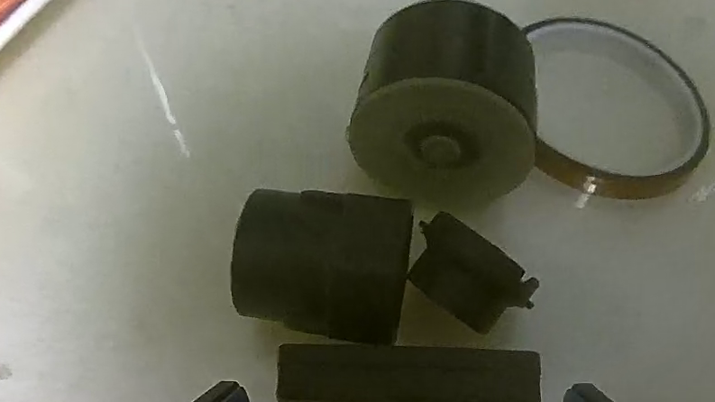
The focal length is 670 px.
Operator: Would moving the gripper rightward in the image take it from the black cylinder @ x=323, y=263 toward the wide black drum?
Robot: yes
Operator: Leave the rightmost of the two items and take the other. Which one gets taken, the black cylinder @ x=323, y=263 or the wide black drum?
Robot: the black cylinder
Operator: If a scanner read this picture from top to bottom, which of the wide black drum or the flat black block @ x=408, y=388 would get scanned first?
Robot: the wide black drum
